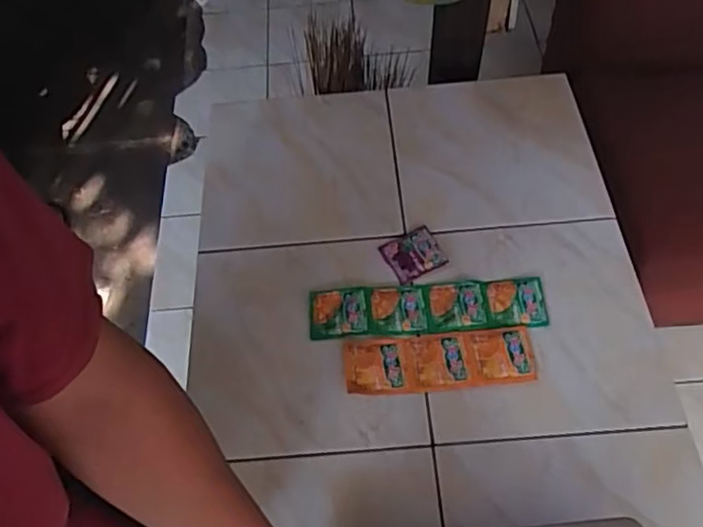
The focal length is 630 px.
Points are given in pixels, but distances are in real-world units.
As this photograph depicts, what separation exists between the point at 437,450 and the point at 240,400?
0.245 metres

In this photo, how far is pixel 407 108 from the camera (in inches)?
39.85

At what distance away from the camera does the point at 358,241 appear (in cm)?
88.3

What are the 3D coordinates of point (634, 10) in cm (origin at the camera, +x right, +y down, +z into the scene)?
(69.2, -61.8, 153.2)

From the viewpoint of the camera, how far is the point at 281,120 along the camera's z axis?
1007mm

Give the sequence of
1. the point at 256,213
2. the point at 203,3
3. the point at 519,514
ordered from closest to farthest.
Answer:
the point at 519,514 → the point at 256,213 → the point at 203,3

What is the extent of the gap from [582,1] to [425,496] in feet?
4.451

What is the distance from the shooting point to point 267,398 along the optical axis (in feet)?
2.524

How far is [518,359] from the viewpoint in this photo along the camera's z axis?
0.765m

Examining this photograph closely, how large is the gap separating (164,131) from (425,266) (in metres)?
1.538

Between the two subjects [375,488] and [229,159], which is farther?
[229,159]

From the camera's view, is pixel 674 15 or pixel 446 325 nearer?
pixel 446 325

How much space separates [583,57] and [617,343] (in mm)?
1108

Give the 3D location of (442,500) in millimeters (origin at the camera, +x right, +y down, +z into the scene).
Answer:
(102, 264, 700)

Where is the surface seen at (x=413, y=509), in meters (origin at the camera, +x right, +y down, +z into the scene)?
(0.068, 0.270, 0.690)

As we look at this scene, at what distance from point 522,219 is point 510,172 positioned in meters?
0.076

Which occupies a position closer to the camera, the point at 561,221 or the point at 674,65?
the point at 561,221

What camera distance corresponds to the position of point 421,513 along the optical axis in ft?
2.252

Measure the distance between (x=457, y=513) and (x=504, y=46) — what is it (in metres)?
1.447

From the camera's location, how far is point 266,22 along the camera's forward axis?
2191 millimetres

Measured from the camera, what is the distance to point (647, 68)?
1.579 metres

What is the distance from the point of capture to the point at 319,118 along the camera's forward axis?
101.8cm

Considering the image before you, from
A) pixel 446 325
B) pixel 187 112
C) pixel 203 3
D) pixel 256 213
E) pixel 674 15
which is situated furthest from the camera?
pixel 203 3
